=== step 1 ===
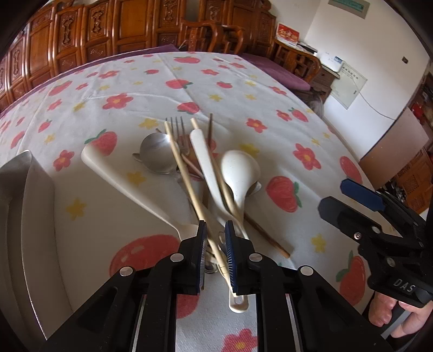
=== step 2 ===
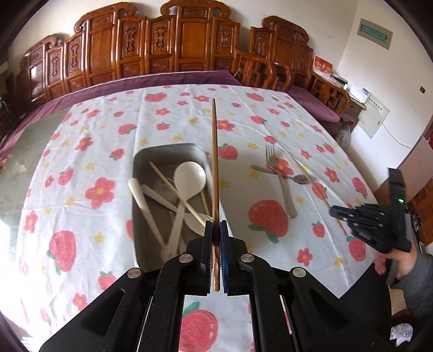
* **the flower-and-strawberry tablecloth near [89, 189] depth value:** 25.8 cm
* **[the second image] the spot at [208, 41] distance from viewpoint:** 89.8 cm
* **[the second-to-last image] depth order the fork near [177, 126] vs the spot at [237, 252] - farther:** the fork near [177, 126]
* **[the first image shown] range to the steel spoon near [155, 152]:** 17.1 cm
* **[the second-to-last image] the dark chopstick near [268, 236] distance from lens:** 15.4 cm
